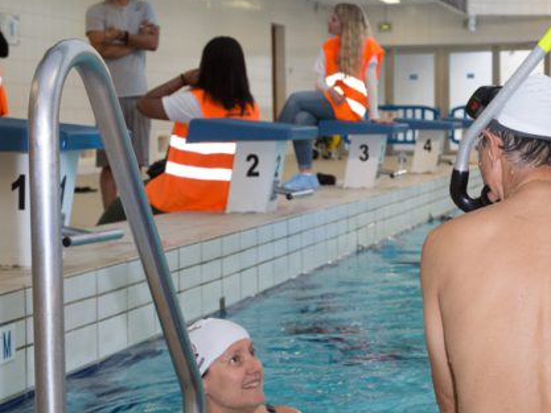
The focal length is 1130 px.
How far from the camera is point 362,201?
823 centimetres

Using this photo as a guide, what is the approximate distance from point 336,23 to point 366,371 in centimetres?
480

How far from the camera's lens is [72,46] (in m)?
1.80

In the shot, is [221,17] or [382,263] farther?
[221,17]

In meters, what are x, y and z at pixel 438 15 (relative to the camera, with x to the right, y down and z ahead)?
(2.90, -3.42, 20.08)

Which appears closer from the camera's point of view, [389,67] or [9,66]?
[9,66]

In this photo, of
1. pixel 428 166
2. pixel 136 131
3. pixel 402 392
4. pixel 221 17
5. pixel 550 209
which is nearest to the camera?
pixel 550 209

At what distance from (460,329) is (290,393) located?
259 centimetres

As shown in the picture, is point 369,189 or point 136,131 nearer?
point 136,131

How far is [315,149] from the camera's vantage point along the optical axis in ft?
57.0

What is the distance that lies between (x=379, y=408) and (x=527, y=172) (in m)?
2.32

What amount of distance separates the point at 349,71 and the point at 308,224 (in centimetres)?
233

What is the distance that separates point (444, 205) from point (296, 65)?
736 cm

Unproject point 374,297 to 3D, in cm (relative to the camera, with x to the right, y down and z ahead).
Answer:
(55, 50, 624)

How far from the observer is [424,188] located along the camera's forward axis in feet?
34.0

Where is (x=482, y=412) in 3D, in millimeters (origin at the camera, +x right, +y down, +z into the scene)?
(333, 330, 1807)

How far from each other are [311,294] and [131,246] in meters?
1.48

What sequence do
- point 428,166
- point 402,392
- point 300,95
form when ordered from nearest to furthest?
point 402,392, point 300,95, point 428,166

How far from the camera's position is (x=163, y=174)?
696cm

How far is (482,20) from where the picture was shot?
1995cm

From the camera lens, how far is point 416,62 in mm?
21238

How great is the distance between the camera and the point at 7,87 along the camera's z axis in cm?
988

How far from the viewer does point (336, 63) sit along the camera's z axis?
8.99 meters
